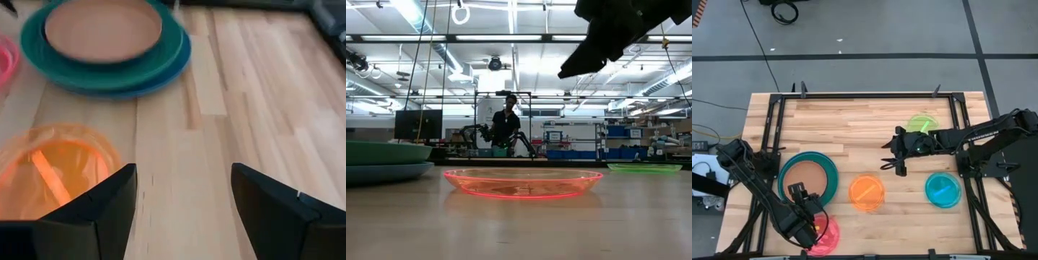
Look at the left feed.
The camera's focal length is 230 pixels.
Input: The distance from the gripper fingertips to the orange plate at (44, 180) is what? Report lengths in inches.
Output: about 8.7 in
